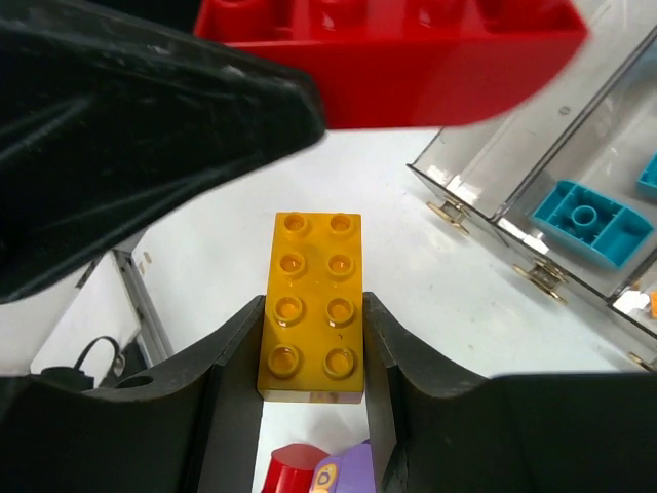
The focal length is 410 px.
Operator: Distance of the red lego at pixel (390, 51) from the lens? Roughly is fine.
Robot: about 7 cm
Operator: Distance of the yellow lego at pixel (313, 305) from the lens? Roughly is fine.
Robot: about 13 cm
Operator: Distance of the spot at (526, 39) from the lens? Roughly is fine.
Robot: about 6 cm
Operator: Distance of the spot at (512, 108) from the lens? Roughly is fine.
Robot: about 8 cm
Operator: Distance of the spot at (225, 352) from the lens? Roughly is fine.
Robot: about 9 cm
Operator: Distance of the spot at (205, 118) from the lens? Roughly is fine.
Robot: about 7 cm
